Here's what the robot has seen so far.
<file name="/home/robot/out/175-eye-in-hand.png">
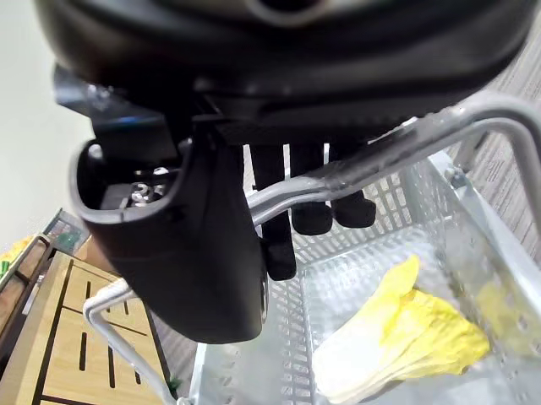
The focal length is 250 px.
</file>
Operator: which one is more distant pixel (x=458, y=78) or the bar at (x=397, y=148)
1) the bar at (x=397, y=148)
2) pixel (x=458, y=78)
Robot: 1
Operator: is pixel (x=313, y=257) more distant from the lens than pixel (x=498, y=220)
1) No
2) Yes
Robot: 2
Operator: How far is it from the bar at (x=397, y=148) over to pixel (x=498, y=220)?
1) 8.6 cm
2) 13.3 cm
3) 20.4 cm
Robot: 2
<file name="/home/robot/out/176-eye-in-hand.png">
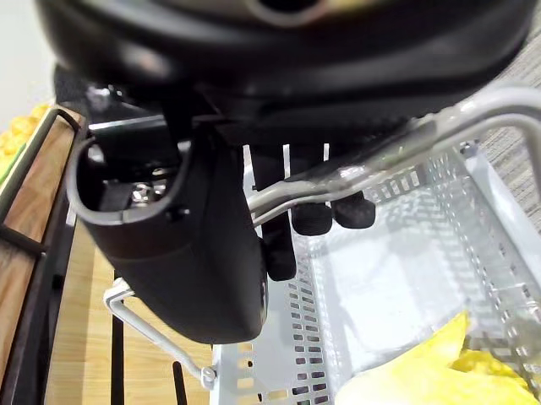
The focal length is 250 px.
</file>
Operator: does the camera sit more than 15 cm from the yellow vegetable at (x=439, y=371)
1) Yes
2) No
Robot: 1
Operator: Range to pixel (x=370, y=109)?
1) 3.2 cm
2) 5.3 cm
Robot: 2
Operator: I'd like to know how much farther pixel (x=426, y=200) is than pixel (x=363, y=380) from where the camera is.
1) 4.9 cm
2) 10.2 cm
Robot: 1
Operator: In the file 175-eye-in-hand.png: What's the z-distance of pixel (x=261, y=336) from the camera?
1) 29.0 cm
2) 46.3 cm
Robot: 1
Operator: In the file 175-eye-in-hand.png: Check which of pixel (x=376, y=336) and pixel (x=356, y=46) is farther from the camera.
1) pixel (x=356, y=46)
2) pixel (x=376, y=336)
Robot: 2
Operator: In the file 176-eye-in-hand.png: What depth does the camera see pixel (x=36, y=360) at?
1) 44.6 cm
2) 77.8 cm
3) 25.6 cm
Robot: 3
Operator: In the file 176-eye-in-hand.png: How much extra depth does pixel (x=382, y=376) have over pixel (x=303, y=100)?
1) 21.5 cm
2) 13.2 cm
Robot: 1
